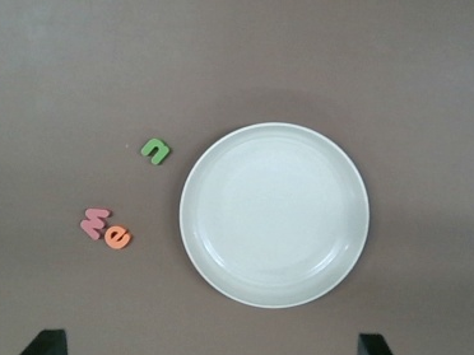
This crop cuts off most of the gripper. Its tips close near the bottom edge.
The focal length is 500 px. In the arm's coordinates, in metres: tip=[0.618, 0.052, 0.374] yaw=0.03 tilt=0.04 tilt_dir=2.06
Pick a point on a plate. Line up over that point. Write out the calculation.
Plate: at (275, 213)
Spot straight below the gripper: (241, 191)
Error right in the image: about 0.037 m
Error up in the image: about -0.024 m
Image right, in the arm's axes = (cos(yaw), sin(yaw)) = (cos(0.03), sin(0.03)) = (1.000, 0.030)
Image up, in the arm's axes = (-sin(yaw), cos(yaw)) = (-0.030, 1.000)
Move = error right * image right + error up * image up = 0.037 * (1.000, 0.030) + (-0.024) * (-0.030, 1.000) = (0.038, -0.023) m
Goal = tip + move = (0.618, 0.052) + (0.038, -0.023) = (0.656, 0.029) m
Length of the move = sqrt(0.038^2 + (-0.023)^2) = 0.044 m
Lined up to begin with (within 0.02 m)? 0.044 >= 0.02, so no
